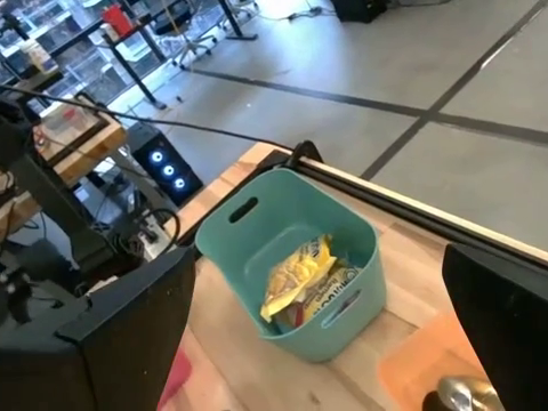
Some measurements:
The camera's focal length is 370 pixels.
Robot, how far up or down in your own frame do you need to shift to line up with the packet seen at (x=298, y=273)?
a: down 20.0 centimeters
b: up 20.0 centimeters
a
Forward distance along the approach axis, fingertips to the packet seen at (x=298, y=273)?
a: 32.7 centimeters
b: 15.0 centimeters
a
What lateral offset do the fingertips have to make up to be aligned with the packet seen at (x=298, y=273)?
Left 0.4 centimeters.
